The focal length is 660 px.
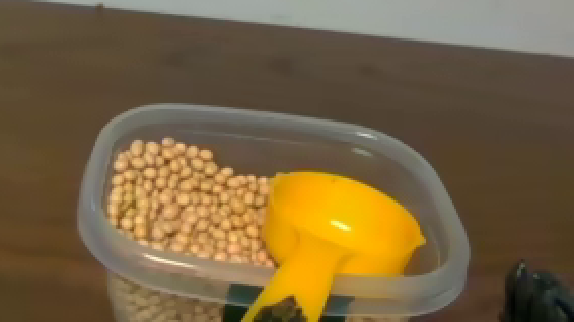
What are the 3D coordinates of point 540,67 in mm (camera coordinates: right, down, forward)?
(224, -86, 647)

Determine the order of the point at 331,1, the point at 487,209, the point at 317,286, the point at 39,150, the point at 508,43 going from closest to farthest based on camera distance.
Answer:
1. the point at 317,286
2. the point at 39,150
3. the point at 487,209
4. the point at 331,1
5. the point at 508,43

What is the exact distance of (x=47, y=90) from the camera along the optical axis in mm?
454

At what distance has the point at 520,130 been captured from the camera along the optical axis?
1.766 feet

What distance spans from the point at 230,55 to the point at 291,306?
0.357 meters

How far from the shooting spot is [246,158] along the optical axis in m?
0.336

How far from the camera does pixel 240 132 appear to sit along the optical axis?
33.1 cm

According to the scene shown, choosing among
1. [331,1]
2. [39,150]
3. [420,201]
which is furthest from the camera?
[331,1]

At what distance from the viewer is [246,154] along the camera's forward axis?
335 mm

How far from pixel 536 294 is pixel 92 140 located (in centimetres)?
35.8

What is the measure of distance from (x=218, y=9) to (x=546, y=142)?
0.950ft

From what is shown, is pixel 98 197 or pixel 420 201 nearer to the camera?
pixel 98 197

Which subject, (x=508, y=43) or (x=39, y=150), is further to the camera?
(x=508, y=43)

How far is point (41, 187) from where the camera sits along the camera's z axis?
365 millimetres

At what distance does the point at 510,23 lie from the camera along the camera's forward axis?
2.155ft

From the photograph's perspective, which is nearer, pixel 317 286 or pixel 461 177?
pixel 317 286

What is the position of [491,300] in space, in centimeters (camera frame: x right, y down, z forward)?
(10.2, 7.1, 37.1)

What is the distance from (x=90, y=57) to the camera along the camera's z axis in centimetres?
50.3

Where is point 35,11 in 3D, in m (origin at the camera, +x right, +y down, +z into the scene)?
(-0.224, -0.134, 0.553)

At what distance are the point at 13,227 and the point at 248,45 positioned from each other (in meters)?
0.297

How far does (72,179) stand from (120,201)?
4.49 inches

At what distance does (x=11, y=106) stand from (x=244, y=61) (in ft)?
0.659

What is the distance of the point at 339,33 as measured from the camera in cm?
63.3
